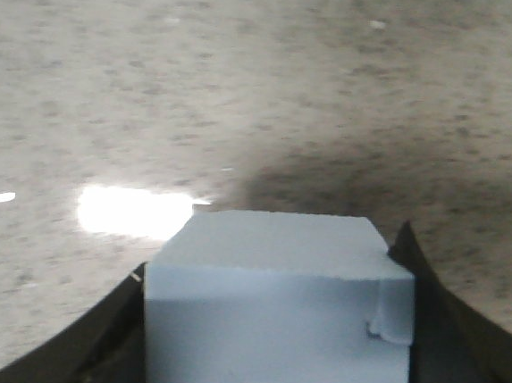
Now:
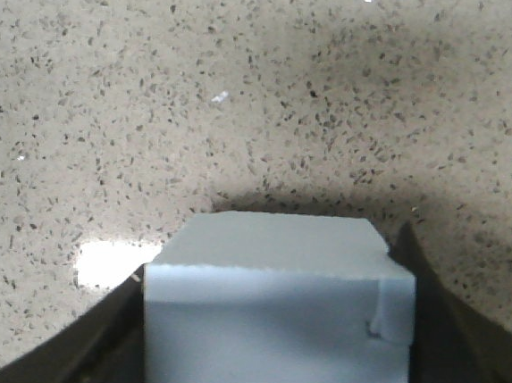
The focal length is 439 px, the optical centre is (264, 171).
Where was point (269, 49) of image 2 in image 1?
[101, 20]
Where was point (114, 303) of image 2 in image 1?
on the gripper
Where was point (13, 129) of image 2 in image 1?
out of view
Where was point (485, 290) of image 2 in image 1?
hidden
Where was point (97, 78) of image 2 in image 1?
out of view
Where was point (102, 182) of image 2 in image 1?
out of view
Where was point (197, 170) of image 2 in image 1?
[40, 128]
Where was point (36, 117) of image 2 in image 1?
out of view
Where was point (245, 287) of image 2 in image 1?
moved
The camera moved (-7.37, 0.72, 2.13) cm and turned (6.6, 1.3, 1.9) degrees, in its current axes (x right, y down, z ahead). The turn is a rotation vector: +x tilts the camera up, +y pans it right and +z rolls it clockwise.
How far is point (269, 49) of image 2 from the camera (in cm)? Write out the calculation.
In image 1: (101, 20)
Lens distortion: small
Without the rotation = (101, 20) rotated by (-6.6, -1.3, -1.9) degrees = (91, 79)
Shift in x = 91 - 269 = -178 px
Pixels from centre = 91 - 264 = -173 px
Depth = (focal length × move right - pixels from centre × move ahead) / shift = (439 × (-7.37) - (-173) × 2.13) / (-178) = (-3235.43 - (-368.49)) / (-178) = -2866.94 / (-178) = 16.1 cm
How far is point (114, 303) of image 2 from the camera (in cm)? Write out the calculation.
In image 1: it moves with the camera, so can't triangulate
Depth by eye ≈ 9.0 cm
